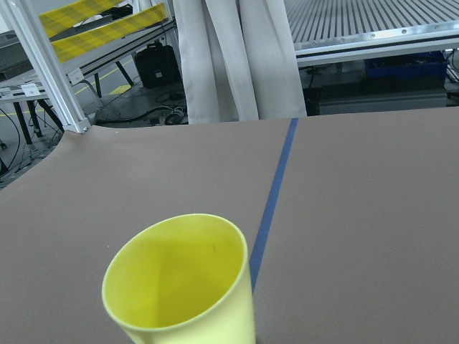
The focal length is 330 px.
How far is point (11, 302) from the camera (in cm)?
29.2
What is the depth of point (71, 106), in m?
0.559
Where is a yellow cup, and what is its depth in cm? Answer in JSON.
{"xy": [176, 286], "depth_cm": 21.2}
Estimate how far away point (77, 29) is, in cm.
152.6
